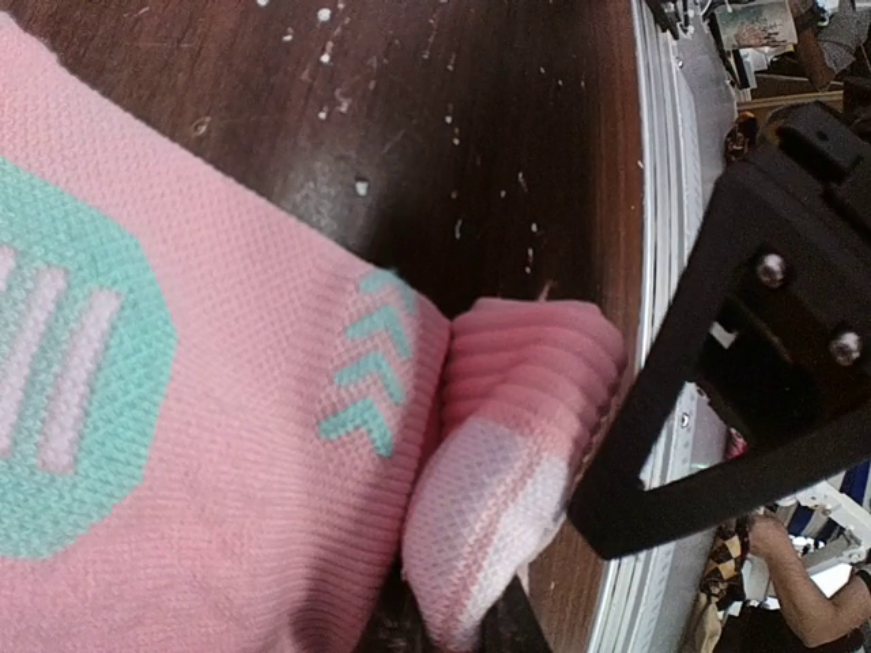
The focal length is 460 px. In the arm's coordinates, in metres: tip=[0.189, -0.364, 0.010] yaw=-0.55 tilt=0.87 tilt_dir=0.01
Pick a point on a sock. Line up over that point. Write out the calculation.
Sock: pixel (534, 370)
Where the gripper would land: (416, 559)
Gap right in the picture ≈ 0.003 m
Gap up in the picture ≈ 0.048 m
Picture right, in the arm's axes = (cos(yaw), sin(yaw)) = (cos(-0.55), sin(-0.55)) = (0.853, -0.523)
Picture up, in the arm's axes = (-sin(yaw), cos(yaw)) = (0.523, 0.853)
Move = gap right × picture right + gap up × picture up = 0.003 × (0.853, -0.523) + 0.048 × (0.523, 0.853) = (0.028, 0.039) m
Target = tip + move = (0.189, -0.364) + (0.028, 0.039) = (0.217, -0.325) m
Distance to move = √(0.028² + 0.039²) = 0.048 m
Lined up before moving (within 0.02 m)? 0.048 ≥ 0.02, so no
